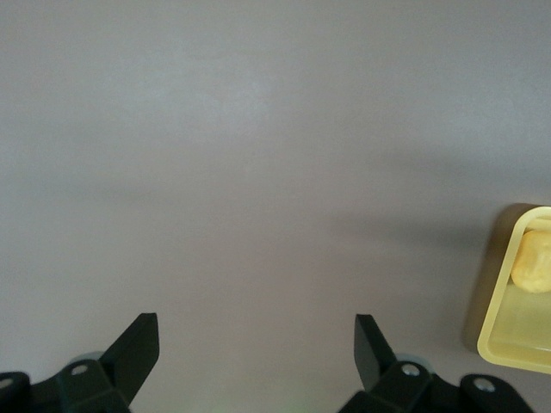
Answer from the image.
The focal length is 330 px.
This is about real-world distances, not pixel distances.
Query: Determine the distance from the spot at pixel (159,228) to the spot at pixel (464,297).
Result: It's about 51.5cm.
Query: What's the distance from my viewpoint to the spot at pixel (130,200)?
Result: Its depth is about 57.4cm.
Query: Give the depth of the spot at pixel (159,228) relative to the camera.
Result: Around 57.8cm.
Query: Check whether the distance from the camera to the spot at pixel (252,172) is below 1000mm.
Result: Yes
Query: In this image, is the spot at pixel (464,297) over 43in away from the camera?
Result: No
